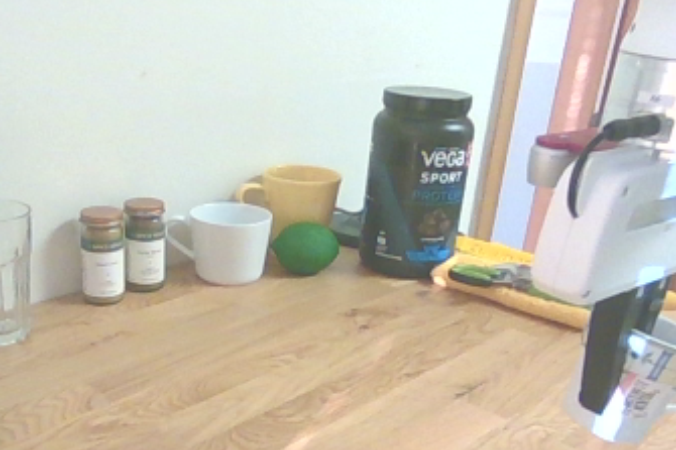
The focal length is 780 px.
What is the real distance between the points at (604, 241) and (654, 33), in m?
0.116
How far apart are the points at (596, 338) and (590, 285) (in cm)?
10.0
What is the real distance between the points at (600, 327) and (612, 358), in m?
0.021
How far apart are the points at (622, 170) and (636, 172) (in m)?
0.009
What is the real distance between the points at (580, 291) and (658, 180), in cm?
7.3
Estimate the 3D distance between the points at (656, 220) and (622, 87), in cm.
7.7
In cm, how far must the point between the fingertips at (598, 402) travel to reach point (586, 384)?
1.8
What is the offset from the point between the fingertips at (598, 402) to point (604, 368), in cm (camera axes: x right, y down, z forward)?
-0.7, -2.4, -2.3
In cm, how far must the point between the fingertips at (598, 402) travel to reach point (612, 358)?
4.4
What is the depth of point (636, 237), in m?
0.426
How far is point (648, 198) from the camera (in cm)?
42.3
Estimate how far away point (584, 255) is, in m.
0.409
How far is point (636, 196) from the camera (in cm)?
40.8
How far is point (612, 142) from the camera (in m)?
0.398
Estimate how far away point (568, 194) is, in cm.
41.3
